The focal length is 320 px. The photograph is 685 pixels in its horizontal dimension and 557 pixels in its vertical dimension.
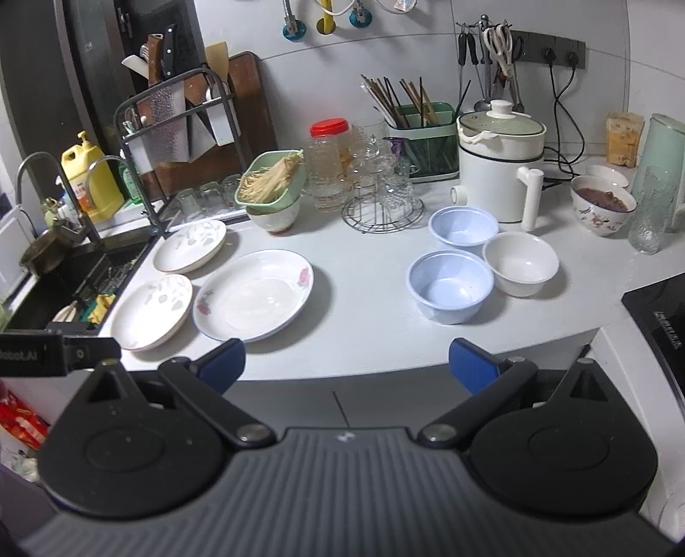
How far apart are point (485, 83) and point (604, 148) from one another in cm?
54.5

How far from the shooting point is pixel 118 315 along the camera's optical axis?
1.570ft

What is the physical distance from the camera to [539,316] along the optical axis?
0.379m

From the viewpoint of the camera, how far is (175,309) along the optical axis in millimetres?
514

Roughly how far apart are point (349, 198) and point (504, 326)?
0.437 m

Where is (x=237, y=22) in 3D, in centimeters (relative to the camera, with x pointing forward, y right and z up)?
(57.1, -26.4, 57.8)

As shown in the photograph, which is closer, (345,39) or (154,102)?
(154,102)

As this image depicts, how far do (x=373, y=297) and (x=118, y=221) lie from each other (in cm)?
98.2

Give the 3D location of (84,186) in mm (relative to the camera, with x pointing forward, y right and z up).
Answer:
(786, -900, 260)

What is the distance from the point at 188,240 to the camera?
0.688 metres

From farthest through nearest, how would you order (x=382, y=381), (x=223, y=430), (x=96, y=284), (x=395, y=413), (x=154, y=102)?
(x=96, y=284) > (x=154, y=102) > (x=395, y=413) > (x=382, y=381) > (x=223, y=430)

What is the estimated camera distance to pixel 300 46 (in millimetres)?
622

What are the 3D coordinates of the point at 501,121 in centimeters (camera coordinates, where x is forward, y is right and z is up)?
(47.6, 27.5, 25.1)

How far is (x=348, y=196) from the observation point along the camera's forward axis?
2.254 ft

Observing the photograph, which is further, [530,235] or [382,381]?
[530,235]

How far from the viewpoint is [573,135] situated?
2.369ft

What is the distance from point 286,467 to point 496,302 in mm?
432

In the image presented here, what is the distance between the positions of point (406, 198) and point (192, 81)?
0.521 metres

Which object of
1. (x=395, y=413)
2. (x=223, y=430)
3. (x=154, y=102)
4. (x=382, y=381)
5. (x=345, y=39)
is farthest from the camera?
(x=345, y=39)

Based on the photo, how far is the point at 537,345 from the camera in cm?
34.7

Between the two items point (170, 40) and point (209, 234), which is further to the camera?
point (209, 234)

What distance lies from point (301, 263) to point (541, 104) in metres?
0.769

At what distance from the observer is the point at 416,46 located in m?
0.620
